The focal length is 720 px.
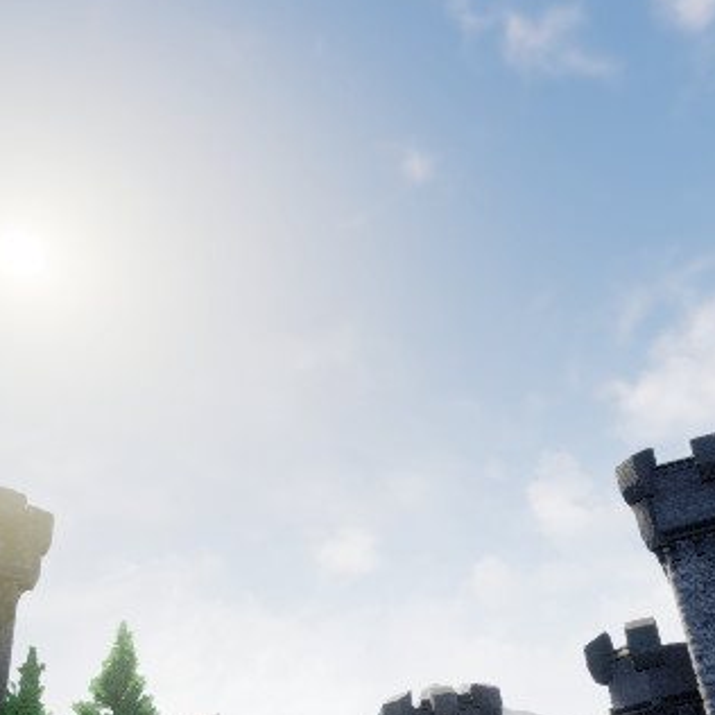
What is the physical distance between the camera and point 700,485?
27.3m

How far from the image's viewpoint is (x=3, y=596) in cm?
3678

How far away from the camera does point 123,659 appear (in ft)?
112

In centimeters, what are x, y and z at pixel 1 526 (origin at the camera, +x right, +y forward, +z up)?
(-1643, 3720, -837)

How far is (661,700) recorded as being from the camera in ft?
92.9

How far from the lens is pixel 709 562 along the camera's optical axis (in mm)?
26144

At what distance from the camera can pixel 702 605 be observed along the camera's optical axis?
1005 inches

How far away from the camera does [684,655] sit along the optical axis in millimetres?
28719

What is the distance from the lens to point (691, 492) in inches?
1078

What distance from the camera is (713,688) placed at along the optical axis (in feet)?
78.9
